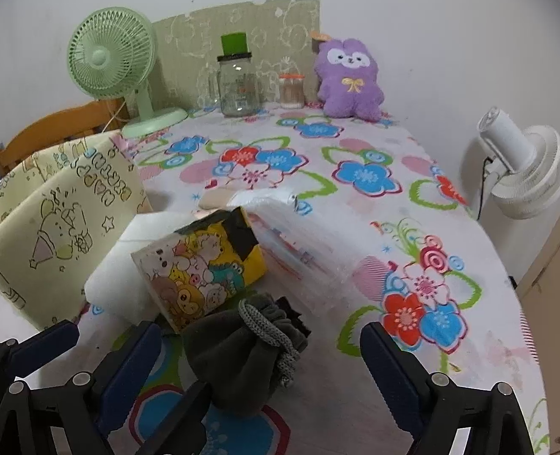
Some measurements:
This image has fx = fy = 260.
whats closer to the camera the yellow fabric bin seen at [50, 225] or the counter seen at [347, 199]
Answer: yellow fabric bin
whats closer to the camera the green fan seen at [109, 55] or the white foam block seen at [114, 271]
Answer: white foam block
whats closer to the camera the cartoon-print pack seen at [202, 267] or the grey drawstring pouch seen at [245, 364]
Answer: grey drawstring pouch
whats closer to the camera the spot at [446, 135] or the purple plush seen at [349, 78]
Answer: purple plush seen at [349, 78]
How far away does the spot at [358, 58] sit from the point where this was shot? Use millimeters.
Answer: 453
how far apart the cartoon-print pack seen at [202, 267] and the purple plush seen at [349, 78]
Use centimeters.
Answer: 48.3
